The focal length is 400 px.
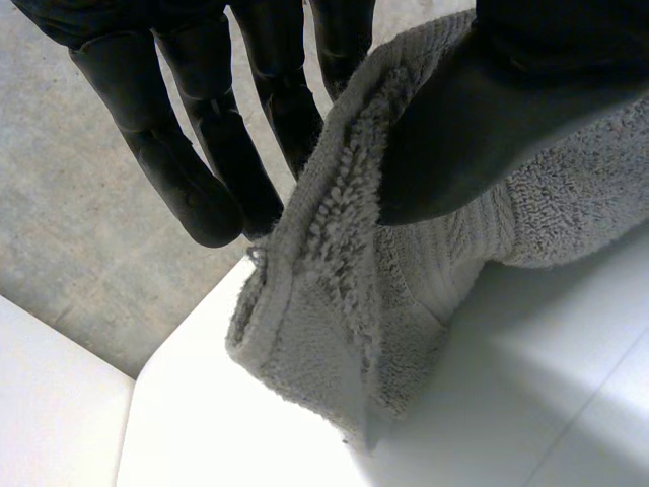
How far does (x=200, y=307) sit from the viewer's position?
61.2cm

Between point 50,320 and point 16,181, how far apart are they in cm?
19.6

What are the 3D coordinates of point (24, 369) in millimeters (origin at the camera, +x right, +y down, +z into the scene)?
(-346, 142, 454)

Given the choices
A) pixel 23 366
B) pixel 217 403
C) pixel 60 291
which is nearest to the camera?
pixel 217 403

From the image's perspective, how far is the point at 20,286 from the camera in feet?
1.777

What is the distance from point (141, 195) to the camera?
1.893ft

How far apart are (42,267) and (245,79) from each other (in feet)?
1.295

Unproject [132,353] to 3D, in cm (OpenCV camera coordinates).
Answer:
(-29.9, 16.5, 61.2)

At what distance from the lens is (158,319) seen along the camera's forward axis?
0.617m

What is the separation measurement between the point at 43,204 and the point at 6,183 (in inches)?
1.83

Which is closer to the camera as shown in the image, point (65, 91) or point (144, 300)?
point (65, 91)

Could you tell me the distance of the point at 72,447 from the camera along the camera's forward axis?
16.32 inches

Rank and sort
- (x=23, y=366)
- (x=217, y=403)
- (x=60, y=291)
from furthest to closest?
(x=60, y=291)
(x=23, y=366)
(x=217, y=403)

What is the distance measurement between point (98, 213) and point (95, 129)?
116 millimetres

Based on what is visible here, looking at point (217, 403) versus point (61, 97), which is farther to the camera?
point (61, 97)

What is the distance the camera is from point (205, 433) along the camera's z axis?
13.78 inches

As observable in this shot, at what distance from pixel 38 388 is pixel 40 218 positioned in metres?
0.226

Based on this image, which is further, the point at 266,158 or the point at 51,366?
the point at 266,158

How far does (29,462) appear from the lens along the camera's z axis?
0.369 m

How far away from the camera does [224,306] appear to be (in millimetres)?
538

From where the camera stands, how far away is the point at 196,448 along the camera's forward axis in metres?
0.344

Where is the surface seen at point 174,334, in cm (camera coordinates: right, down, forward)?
(-23.2, 13.5, 61.1)

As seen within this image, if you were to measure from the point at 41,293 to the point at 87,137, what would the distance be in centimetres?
22.8
